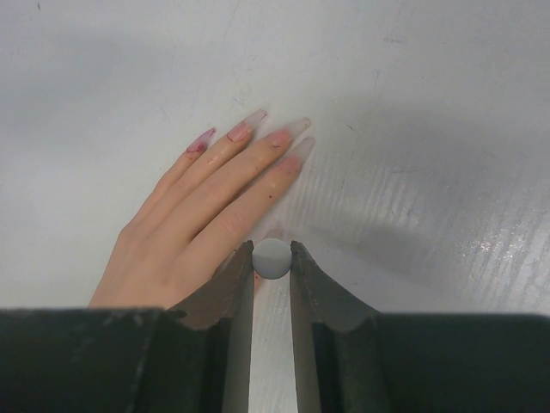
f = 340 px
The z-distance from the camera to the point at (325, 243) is 17 centimeters.
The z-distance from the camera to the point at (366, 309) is 8 centimeters.
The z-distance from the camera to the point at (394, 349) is 3 centimeters.
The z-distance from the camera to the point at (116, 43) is 24 centimeters.
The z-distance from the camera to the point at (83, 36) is 25 centimeters.
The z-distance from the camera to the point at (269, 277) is 13 centimeters.
